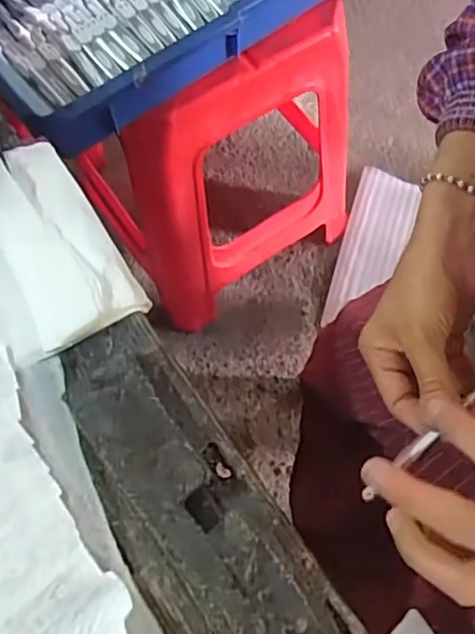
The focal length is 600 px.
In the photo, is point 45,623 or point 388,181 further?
point 388,181

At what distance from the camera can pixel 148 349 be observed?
1.089 ft

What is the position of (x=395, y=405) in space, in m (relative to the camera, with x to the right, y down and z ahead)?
(0.090, 0.050, 0.340)

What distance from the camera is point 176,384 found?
325 mm

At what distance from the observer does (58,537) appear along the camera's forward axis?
30.0cm

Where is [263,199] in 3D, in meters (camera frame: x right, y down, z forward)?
(0.047, -0.208, 1.036)

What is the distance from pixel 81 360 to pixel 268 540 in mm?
135

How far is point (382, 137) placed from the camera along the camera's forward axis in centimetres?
106.8

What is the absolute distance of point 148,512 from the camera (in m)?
0.29

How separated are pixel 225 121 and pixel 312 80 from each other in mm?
118

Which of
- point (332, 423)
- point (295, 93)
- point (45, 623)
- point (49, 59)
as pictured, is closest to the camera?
point (45, 623)

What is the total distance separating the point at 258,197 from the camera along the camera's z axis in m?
1.03

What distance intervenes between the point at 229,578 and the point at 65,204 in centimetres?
22.4

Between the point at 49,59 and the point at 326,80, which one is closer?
the point at 49,59

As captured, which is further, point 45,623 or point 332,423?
point 332,423

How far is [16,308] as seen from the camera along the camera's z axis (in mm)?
341

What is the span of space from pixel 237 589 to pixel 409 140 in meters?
0.96

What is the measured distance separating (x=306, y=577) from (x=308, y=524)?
0.574 ft

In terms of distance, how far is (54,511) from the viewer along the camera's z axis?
1.001ft

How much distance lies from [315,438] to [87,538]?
0.761 ft

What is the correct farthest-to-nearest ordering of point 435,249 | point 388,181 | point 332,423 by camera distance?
point 388,181 > point 332,423 > point 435,249

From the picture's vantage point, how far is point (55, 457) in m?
0.31

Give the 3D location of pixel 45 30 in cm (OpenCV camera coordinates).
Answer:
(-18.5, -27.7, 56.6)
